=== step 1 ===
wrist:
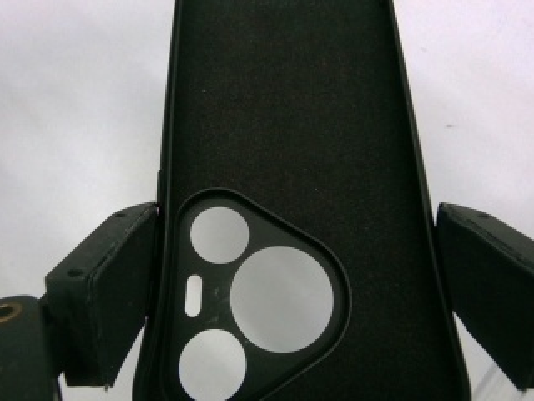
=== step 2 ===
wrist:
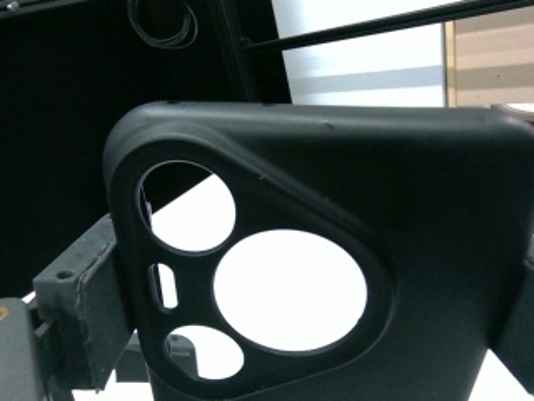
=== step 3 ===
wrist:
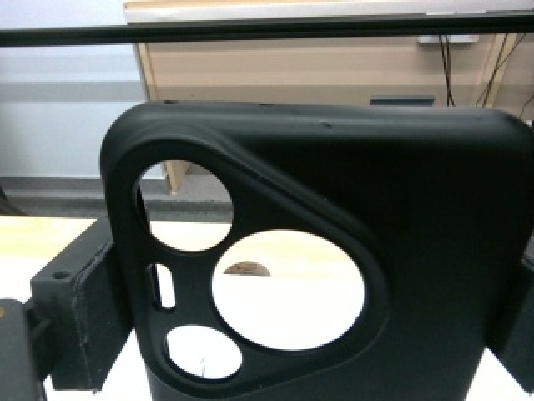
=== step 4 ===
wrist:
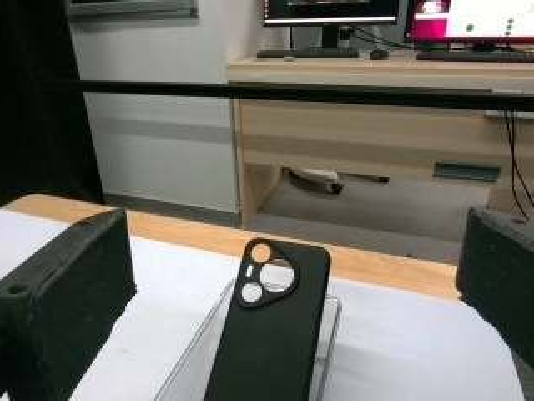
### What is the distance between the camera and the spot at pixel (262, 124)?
1519 mm

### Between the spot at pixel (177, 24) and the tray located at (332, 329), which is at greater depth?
the spot at pixel (177, 24)

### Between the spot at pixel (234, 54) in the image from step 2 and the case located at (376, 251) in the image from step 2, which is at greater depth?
the spot at pixel (234, 54) in the image from step 2

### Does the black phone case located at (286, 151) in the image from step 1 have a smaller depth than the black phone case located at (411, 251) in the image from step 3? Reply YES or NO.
NO

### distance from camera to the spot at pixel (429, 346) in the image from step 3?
80 mm

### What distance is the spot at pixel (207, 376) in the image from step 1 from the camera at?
182 mm

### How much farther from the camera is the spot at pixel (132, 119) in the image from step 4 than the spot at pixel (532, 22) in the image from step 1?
1409 mm

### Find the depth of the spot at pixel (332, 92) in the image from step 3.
1277 mm

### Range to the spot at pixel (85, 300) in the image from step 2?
69 mm

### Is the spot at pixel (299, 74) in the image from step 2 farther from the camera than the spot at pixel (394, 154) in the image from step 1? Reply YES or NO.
YES

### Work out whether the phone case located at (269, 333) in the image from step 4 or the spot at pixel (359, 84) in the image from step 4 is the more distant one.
the spot at pixel (359, 84) in the image from step 4

